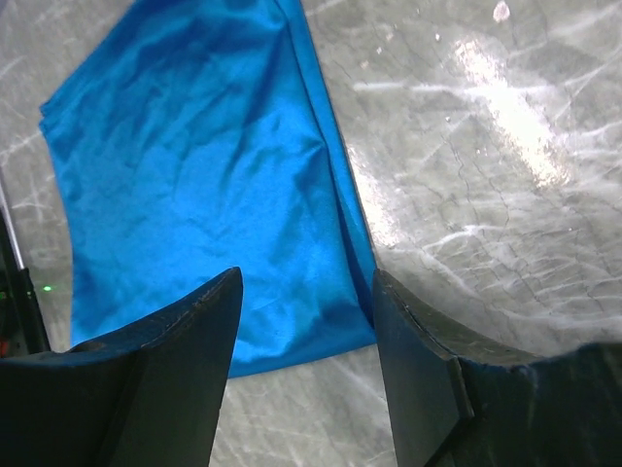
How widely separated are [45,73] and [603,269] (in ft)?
1.417

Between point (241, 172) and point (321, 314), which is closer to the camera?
point (321, 314)

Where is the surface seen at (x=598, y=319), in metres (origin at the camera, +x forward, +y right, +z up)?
(0.137, 0.101, -0.032)

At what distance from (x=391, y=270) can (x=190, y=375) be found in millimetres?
108

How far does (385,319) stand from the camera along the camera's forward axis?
118mm

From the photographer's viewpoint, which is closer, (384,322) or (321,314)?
(384,322)

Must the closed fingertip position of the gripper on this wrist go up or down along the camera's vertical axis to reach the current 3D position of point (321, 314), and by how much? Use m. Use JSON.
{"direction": "down", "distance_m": 0.023}

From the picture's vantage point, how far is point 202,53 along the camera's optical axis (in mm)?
232

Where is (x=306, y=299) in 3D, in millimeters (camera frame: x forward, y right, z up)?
(196, -6, -35)

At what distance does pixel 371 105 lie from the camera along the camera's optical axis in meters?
0.178

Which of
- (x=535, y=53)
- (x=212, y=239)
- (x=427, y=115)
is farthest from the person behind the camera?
(x=212, y=239)

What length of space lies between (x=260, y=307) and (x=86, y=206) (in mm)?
191

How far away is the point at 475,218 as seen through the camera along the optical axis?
15.7cm

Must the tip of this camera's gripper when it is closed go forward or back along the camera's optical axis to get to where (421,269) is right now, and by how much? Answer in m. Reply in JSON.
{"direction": "forward", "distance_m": 0.020}

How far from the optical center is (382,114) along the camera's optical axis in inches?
6.93

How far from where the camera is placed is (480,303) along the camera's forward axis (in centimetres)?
15.7

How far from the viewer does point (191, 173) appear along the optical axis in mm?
241

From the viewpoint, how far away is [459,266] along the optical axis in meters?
0.161

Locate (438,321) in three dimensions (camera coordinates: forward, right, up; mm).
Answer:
(92, 29, -22)

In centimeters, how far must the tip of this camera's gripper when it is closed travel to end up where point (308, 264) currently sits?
4.8

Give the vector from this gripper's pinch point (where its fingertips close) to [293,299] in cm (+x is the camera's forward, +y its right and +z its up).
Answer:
(5.3, -0.8, -1.7)

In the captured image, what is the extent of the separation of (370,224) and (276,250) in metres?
0.056

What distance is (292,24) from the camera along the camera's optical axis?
19.8cm

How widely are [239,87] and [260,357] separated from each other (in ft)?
0.502

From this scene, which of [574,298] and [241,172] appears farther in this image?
[241,172]

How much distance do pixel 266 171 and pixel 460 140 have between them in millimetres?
101

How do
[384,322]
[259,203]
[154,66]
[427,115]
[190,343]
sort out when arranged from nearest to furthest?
[190,343], [384,322], [427,115], [259,203], [154,66]
